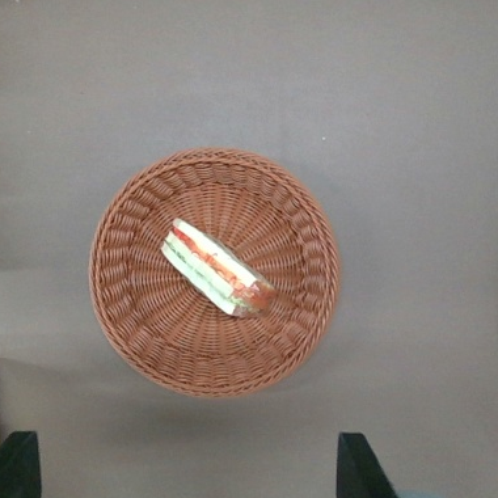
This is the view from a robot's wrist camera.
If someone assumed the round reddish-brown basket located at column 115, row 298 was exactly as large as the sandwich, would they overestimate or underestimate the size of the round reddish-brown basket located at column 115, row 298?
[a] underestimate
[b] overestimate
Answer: [a]
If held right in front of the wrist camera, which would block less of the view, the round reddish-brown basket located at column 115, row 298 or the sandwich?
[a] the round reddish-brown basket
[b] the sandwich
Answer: [b]
